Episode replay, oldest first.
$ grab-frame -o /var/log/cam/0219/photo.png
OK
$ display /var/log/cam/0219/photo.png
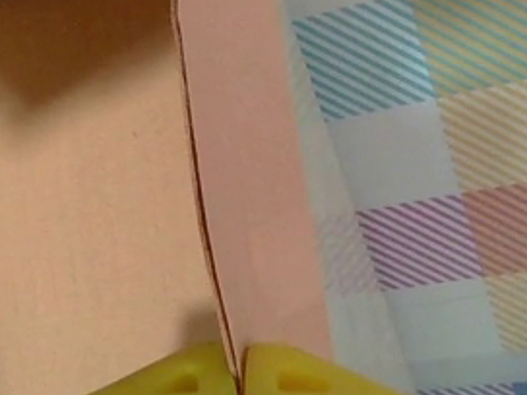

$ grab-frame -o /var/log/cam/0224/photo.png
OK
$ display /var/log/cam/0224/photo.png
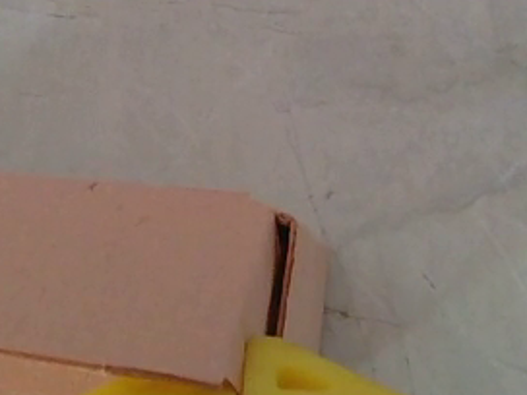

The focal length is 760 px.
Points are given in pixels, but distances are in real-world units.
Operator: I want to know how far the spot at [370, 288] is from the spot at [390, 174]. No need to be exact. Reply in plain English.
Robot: approx 0.03 m
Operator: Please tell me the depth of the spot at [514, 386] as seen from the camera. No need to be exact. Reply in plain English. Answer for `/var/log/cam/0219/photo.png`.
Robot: 0.73 m, roughly.
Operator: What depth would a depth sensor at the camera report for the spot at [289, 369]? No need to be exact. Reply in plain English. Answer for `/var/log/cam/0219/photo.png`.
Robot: About 0.09 m.
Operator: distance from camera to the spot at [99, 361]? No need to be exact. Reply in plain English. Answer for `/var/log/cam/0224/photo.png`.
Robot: About 0.08 m.
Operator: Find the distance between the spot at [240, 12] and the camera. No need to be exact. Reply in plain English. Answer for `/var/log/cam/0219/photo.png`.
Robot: That's 0.12 m.
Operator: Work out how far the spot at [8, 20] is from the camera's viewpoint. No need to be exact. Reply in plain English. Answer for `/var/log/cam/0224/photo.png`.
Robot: Close to 0.24 m.
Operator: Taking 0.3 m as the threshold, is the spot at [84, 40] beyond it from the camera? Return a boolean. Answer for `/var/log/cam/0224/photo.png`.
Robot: False
